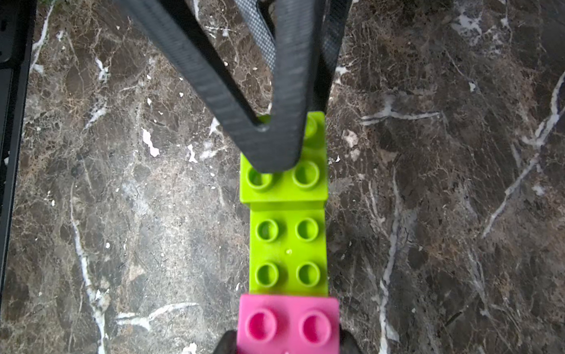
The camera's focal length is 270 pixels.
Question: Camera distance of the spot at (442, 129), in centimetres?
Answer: 24.6 centimetres

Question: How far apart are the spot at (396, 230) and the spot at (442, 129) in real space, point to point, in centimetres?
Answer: 9.7 centimetres

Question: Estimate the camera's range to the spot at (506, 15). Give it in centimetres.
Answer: 26.8 centimetres

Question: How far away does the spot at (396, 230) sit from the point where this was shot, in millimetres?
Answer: 229 millimetres

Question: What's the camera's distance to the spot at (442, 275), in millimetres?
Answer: 217 millimetres

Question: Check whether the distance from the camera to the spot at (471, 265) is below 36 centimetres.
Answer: yes

